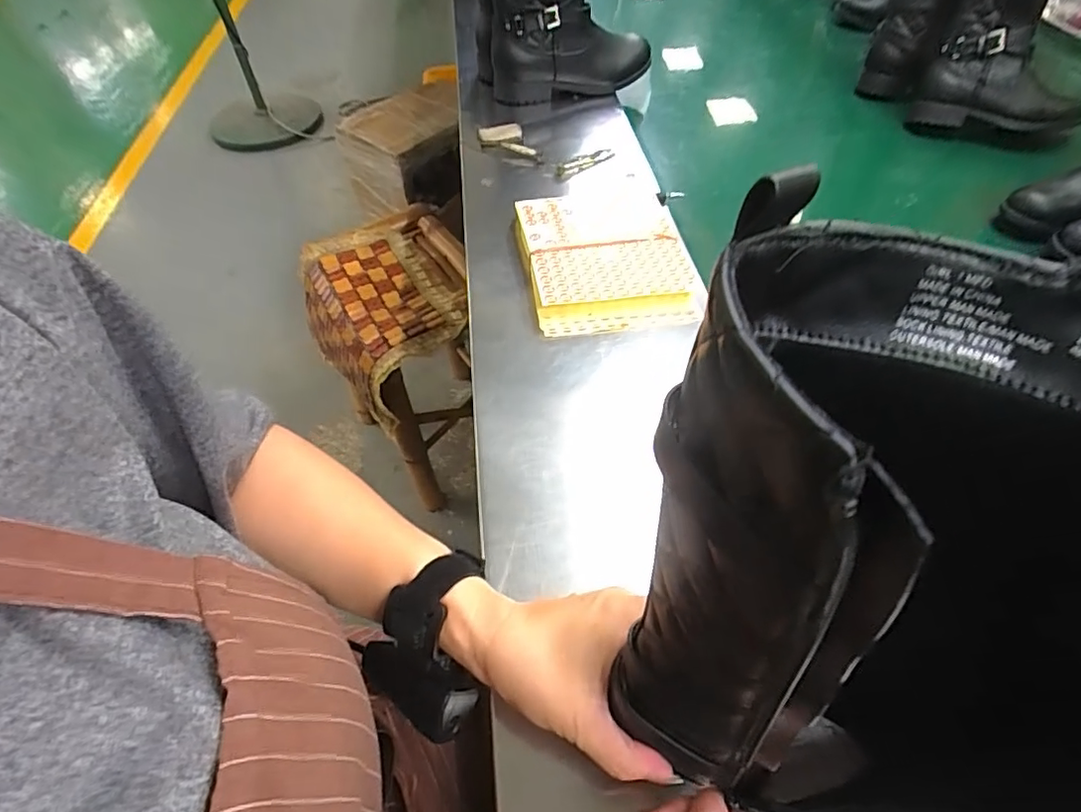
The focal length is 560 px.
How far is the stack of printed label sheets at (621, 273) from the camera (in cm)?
58.7
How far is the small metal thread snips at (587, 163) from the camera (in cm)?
72.5
